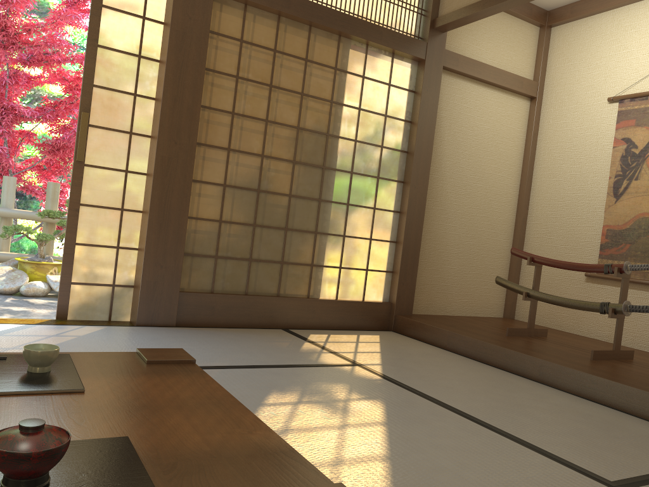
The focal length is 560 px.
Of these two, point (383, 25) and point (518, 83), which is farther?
point (518, 83)

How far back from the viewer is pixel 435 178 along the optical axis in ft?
15.8

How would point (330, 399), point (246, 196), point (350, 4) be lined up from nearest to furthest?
point (330, 399), point (246, 196), point (350, 4)

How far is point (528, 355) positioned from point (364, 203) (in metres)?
1.72

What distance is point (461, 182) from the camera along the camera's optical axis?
496 cm

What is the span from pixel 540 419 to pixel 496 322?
2.40 meters

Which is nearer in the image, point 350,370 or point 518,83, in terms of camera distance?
point 350,370

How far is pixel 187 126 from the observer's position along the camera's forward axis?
3636 millimetres

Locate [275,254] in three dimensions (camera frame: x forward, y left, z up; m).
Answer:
(4.12, 0.36, -0.08)

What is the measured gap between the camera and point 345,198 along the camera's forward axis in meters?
4.39

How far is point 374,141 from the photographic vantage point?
14.7 ft

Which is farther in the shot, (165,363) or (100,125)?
(100,125)

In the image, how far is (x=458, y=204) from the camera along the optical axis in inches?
195

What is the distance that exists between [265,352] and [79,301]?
130cm

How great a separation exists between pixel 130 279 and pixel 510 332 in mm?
2737

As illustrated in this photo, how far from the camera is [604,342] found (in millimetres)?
4445

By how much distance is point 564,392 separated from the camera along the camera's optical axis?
10.3ft

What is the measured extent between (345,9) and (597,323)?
3.21 m

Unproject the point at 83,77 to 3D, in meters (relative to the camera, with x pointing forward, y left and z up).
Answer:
(3.48, 1.49, 1.03)

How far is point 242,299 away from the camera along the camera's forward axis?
3969 millimetres

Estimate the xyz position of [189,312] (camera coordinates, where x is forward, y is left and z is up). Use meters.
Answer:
(3.79, 0.91, -0.47)

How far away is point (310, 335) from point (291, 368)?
98cm

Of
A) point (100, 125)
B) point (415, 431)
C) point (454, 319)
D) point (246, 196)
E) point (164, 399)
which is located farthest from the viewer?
point (454, 319)
